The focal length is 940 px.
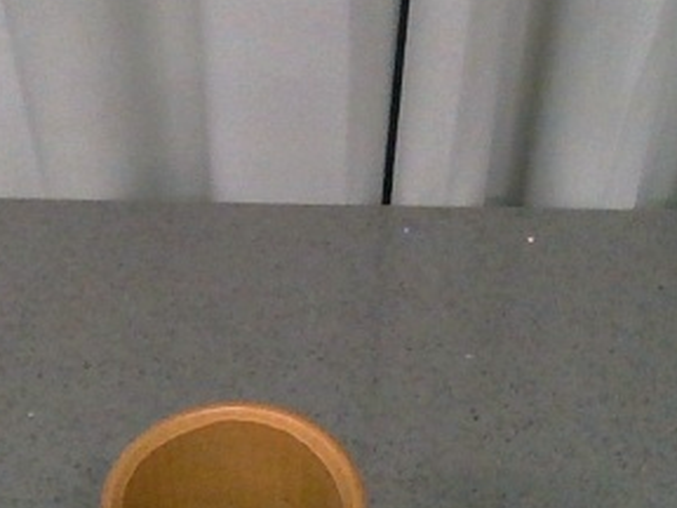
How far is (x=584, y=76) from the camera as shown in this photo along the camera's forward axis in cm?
63.3

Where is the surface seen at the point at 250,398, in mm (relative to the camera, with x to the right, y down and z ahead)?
(-48, 76, 504)

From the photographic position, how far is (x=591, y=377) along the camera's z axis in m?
0.53

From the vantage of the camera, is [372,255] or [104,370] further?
[372,255]

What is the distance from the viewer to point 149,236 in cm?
62.4

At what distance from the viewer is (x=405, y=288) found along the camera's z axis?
0.59 metres

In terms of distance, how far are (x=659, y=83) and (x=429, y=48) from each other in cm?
15.4

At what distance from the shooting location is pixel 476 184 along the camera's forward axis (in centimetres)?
67.3

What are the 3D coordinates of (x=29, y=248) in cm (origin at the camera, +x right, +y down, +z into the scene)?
(-20.6, -0.3, 60.8)

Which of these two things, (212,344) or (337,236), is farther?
(337,236)

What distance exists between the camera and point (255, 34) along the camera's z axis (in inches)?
23.15

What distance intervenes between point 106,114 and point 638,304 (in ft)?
1.20

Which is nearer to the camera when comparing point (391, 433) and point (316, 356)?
point (391, 433)

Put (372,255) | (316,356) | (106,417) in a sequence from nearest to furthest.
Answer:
(106,417), (316,356), (372,255)

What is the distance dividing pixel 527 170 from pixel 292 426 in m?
0.43

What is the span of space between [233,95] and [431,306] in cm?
19.0

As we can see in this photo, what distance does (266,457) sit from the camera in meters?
0.32

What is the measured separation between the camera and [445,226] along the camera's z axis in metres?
0.65

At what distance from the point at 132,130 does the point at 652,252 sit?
0.36 metres

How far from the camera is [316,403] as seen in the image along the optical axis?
19.92 inches

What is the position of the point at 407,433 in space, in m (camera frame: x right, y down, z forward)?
(0.034, 0.090, 0.491)

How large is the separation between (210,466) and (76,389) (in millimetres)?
204

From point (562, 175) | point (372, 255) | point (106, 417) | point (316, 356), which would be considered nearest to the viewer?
point (106, 417)
